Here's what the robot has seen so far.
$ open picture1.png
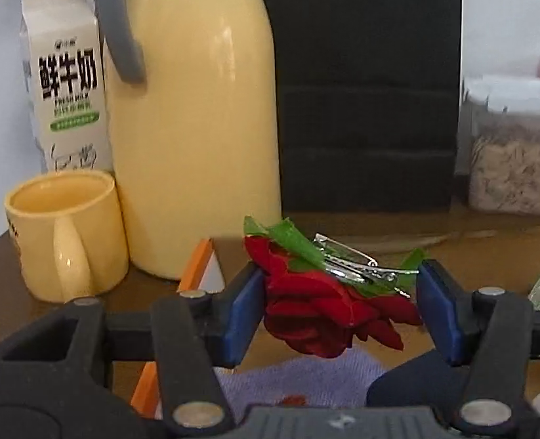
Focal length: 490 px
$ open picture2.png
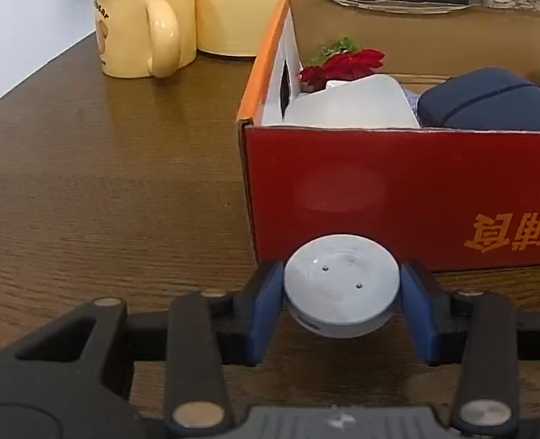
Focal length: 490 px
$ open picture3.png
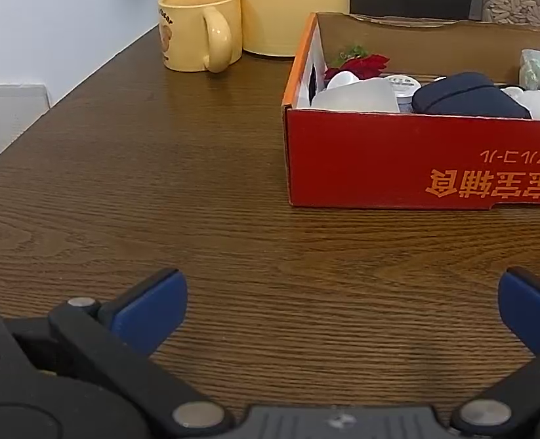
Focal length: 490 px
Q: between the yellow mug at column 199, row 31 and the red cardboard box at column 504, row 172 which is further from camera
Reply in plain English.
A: Of the yellow mug at column 199, row 31 and the red cardboard box at column 504, row 172, the one sitting further away is the yellow mug.
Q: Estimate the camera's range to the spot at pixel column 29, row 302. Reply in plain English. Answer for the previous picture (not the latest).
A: From the lens, the spot at pixel column 29, row 302 is about 204 millimetres away.
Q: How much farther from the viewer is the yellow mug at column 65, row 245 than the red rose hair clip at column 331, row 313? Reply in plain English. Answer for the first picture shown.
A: The depth of the yellow mug at column 65, row 245 exceeds that of the red rose hair clip at column 331, row 313 by 173 millimetres.
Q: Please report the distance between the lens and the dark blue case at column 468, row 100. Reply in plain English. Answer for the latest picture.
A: The dark blue case at column 468, row 100 sits 331 millimetres from the camera.
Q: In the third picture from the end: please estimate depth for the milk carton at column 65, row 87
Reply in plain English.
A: Seen from the camera, the milk carton at column 65, row 87 lies at a depth of 431 millimetres.
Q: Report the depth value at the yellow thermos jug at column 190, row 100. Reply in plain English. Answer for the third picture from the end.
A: The yellow thermos jug at column 190, row 100 lies at roughly 336 millimetres from the camera.
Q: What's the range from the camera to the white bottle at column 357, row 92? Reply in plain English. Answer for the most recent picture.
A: Along the camera's viewing axis, the white bottle at column 357, row 92 is 332 millimetres out.
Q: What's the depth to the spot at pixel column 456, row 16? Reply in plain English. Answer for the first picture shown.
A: The spot at pixel column 456, row 16 sits 400 millimetres from the camera.
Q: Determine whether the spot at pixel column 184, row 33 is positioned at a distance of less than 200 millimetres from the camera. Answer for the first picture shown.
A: no
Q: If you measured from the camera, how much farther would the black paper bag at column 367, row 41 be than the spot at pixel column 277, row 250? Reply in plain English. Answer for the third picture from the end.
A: From the viewpoint, the black paper bag at column 367, row 41 is farther than the spot at pixel column 277, row 250 by approximately 279 millimetres.
